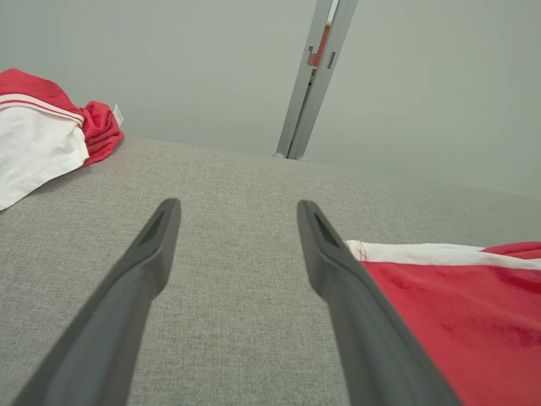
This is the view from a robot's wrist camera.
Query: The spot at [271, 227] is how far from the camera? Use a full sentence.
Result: The distance between the lens and the spot at [271, 227] is 29.4 cm.
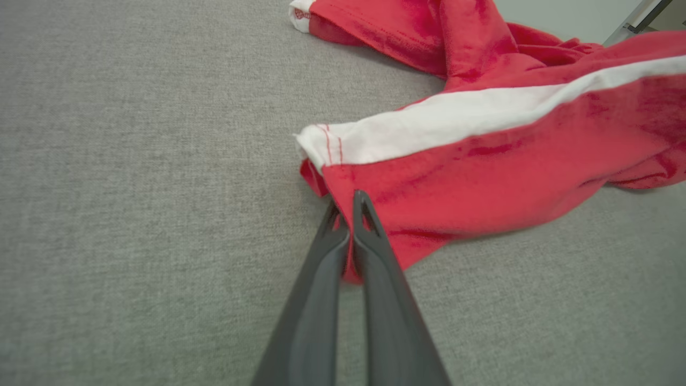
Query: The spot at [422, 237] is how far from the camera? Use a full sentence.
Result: The distance between the lens and the spot at [422, 237] is 12.5 cm.
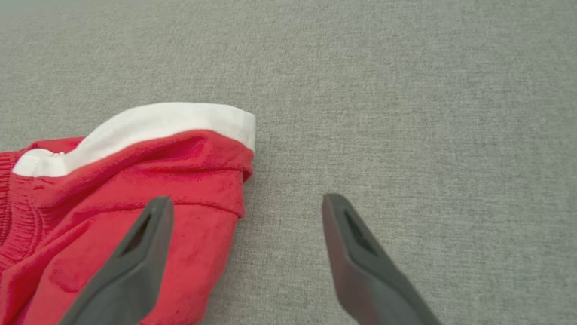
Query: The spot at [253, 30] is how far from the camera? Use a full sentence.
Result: The distance between the lens and the spot at [253, 30] is 28.6 cm.
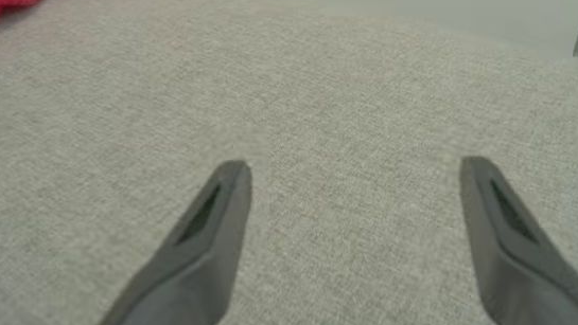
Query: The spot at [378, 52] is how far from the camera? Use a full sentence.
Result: The distance between the lens and the spot at [378, 52] is 27.3 cm.
